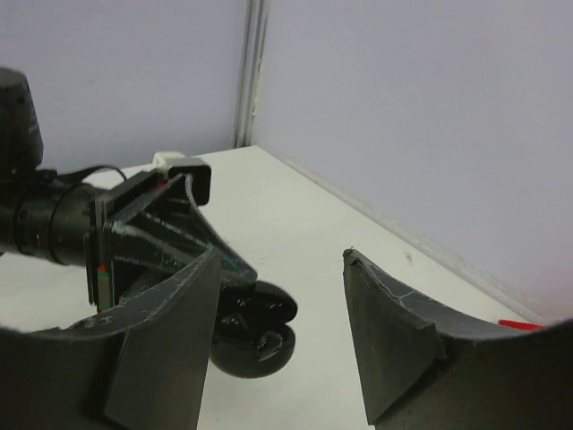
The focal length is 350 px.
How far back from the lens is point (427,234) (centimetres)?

It's 57.2 centimetres away.

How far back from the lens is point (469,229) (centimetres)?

It's 51.9 centimetres away.

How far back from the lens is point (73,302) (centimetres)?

It's 38.3 centimetres away.

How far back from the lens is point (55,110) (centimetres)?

It's 56.6 centimetres away.

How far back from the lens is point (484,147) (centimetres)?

It's 47.2 centimetres away.

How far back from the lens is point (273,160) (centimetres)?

It's 77.9 centimetres away.

